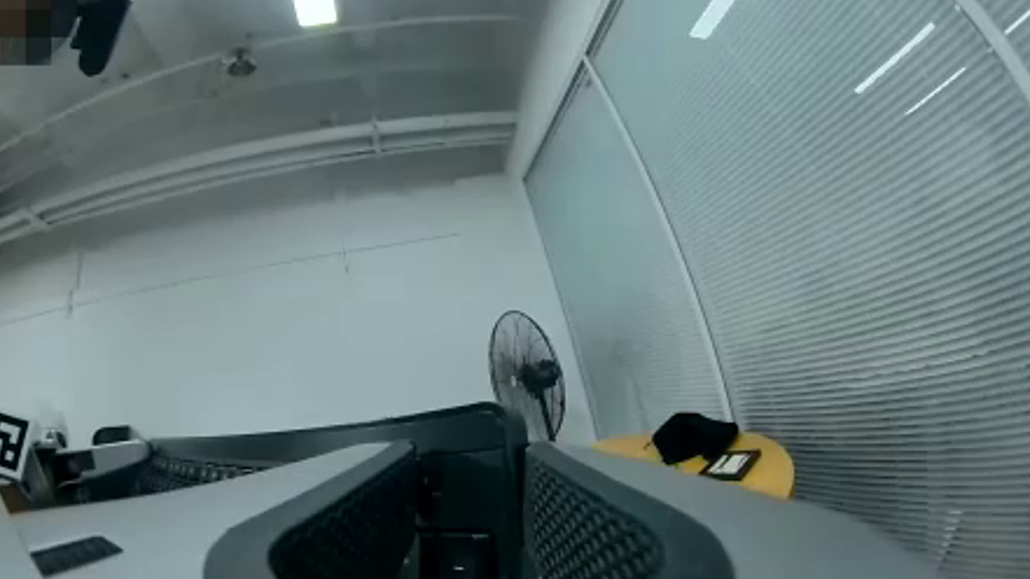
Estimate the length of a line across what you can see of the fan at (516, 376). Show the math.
Real size ≈ 37.8 cm
Edges: (491, 379), (561, 373)
Apparent size = √((561 − 491)² + (379 − 373)²) = 70 px
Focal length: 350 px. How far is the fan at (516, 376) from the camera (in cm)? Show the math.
Distance from the camera = focal length × real size ÷ apparent size = 350 × 37.8 ÷ 70 = 189.0 cm
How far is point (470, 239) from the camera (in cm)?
243.0
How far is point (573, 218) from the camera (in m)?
1.856
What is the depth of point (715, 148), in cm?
94.2
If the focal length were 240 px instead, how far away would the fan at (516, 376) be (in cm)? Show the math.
Distance from the camera = focal length × real size ÷ apparent size = 240 × 37.8 ÷ 70 = 129.6 cm
